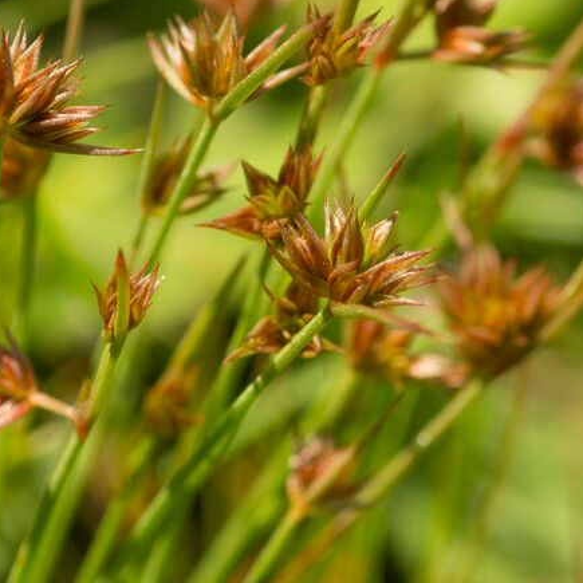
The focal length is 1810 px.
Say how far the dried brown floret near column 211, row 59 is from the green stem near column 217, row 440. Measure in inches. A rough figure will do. 1 in
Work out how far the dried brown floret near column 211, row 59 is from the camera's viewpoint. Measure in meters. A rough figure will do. 0.10 m
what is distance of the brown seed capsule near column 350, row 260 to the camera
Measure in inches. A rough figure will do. 3 in
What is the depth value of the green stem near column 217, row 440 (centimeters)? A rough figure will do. 10 cm
